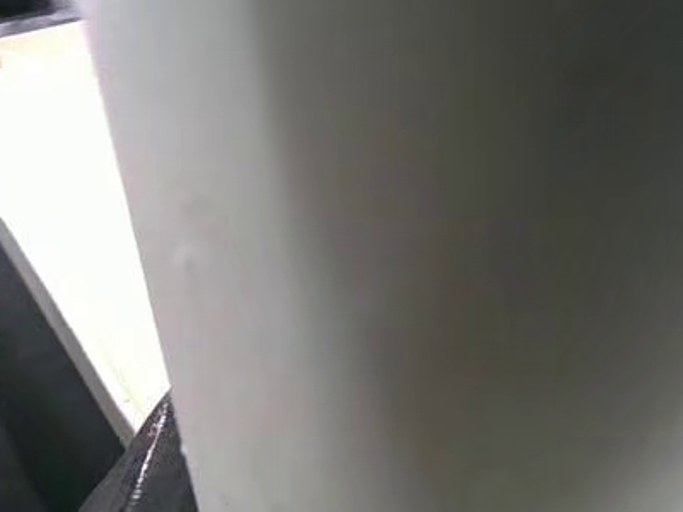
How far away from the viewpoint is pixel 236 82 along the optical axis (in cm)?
4.2

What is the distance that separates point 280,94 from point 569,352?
2.6 cm

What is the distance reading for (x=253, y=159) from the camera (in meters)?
0.043

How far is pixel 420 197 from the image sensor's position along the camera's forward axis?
0.139 ft

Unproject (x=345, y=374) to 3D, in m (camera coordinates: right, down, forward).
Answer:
(0.000, 0.009, 0.049)

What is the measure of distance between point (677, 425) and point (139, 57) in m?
0.047

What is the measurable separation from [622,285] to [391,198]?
16 mm

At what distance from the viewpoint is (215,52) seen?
0.042 m

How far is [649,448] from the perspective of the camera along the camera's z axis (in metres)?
0.052

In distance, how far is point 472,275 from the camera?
44mm

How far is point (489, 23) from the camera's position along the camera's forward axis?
0.037 metres

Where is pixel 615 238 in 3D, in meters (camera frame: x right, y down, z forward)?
(0.017, -0.001, 0.043)

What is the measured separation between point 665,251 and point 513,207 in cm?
1.1

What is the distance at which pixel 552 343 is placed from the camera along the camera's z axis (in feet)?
0.153

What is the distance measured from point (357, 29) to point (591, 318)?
0.079ft

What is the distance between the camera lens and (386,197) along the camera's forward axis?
0.140 feet

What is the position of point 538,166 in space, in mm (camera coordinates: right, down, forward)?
(11, -5, 40)
